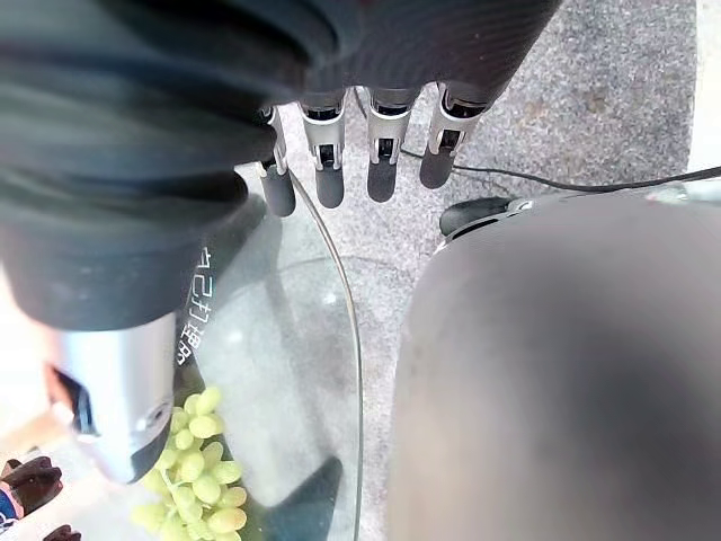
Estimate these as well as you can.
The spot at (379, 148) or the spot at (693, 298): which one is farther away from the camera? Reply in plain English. My answer is the spot at (379, 148).
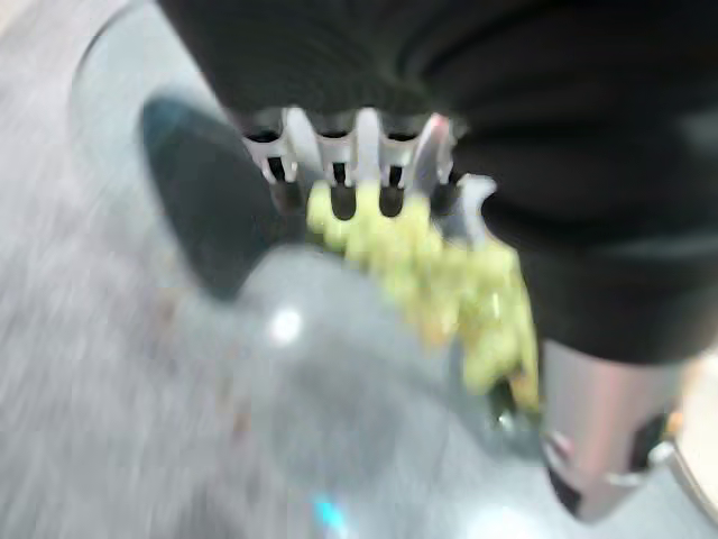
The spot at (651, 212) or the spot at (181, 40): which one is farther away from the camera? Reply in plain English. My answer is the spot at (181, 40).
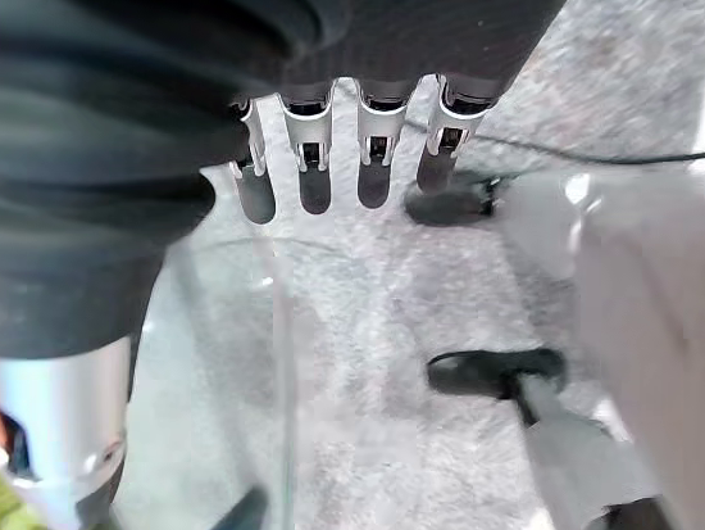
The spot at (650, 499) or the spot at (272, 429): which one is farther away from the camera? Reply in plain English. My answer is the spot at (272, 429).
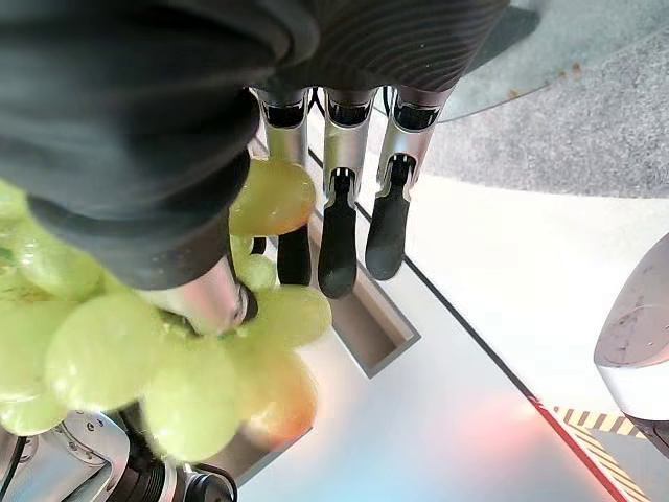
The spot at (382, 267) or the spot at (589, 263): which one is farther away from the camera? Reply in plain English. My answer is the spot at (589, 263).
